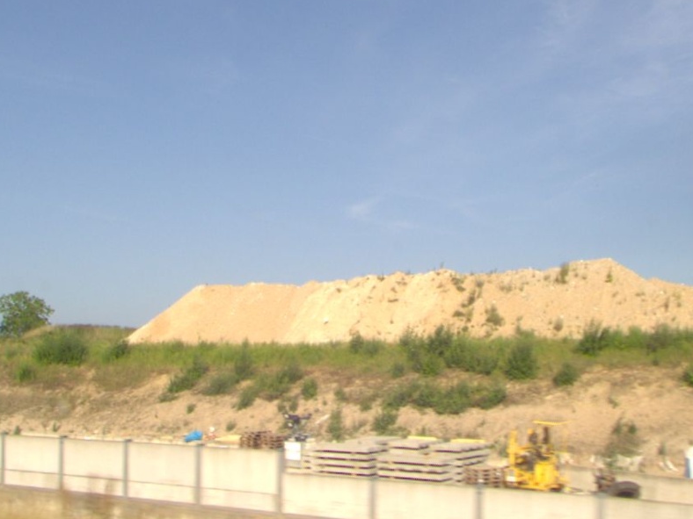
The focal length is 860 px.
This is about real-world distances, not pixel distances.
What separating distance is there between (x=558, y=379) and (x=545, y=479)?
17.6 meters

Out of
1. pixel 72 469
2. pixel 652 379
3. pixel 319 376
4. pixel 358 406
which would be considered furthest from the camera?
pixel 319 376

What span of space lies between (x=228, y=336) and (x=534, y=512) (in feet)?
200

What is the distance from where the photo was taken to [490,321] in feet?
217

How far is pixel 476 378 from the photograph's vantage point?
165ft

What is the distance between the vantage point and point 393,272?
77.9 meters

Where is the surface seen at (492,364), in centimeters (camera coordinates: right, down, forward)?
(850, 600, 5042)

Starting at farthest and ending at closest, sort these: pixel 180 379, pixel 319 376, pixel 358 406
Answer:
1. pixel 180 379
2. pixel 319 376
3. pixel 358 406

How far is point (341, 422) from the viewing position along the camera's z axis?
49.6 metres

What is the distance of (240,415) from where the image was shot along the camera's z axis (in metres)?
53.5

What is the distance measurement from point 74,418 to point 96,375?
23.4 feet

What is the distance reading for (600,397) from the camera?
147ft

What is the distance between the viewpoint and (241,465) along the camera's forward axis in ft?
67.7

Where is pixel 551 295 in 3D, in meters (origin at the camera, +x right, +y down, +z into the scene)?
(15.80, 2.76, 66.85)

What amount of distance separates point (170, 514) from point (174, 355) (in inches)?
1780

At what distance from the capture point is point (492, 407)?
4699 cm

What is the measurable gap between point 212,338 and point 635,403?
42.3 metres

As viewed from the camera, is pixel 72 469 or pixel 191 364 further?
pixel 191 364

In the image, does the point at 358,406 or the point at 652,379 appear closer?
the point at 652,379

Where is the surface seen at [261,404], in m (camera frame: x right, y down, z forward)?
(-5.40, 8.86, 54.22)

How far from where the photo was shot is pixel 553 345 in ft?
169

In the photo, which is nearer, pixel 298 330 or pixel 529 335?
pixel 529 335

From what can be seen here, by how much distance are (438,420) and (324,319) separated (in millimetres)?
27469
